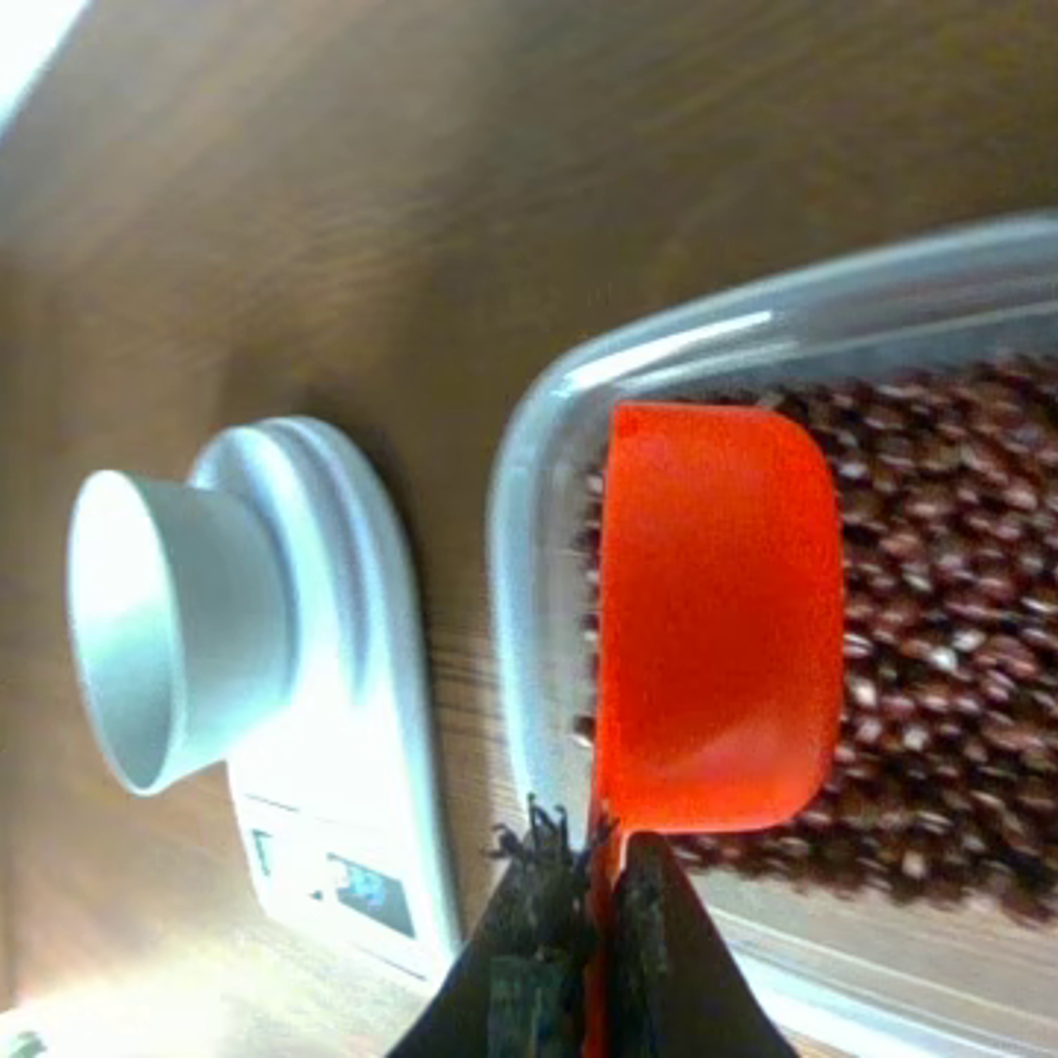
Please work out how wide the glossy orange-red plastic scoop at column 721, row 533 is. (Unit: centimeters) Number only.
2.7
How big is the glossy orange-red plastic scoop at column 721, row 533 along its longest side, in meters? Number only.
0.049
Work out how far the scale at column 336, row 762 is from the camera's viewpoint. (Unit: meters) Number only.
0.363
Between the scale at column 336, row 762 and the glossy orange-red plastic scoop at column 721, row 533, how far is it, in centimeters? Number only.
29.5
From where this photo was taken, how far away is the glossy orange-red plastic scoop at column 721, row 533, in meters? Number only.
0.107
